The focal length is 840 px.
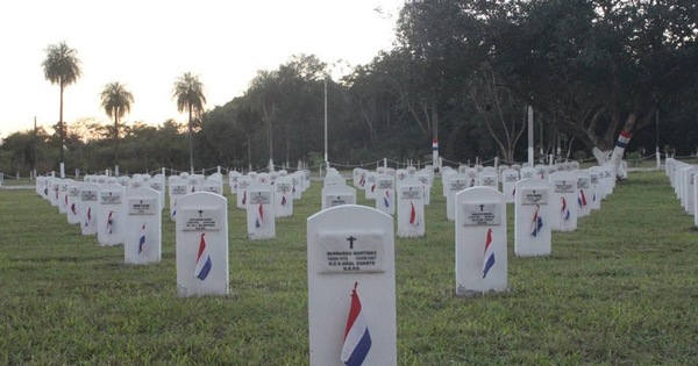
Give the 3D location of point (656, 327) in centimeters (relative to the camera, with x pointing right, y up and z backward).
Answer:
(271, -127, -743)

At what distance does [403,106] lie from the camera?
43188mm

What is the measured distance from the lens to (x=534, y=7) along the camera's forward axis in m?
30.6

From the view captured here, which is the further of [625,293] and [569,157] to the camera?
[569,157]

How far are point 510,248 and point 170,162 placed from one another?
67.5 m

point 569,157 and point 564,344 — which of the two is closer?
point 564,344

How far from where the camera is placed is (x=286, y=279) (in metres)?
10.6

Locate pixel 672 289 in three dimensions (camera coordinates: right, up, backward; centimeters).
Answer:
(357, -118, -927)

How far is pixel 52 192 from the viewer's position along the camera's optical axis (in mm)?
28969

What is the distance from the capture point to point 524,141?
64.9 metres

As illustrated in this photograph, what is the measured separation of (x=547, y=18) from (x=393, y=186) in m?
12.4

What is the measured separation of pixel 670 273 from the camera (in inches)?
415

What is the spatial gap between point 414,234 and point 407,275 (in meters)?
5.35

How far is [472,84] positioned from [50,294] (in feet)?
90.6

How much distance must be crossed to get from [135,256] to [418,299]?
16.3 ft

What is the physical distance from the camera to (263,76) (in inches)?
2657

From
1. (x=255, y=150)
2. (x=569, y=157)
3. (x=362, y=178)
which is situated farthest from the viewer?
(x=255, y=150)

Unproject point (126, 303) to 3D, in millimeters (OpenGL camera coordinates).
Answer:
(-2343, -1272, -8859)

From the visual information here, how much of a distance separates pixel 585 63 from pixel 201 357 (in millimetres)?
24305

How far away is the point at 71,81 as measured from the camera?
6138cm

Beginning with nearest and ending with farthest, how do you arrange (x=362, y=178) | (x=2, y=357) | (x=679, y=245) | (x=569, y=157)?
(x=2, y=357)
(x=679, y=245)
(x=362, y=178)
(x=569, y=157)

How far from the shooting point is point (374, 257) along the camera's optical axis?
534cm

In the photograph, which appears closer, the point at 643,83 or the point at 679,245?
the point at 679,245
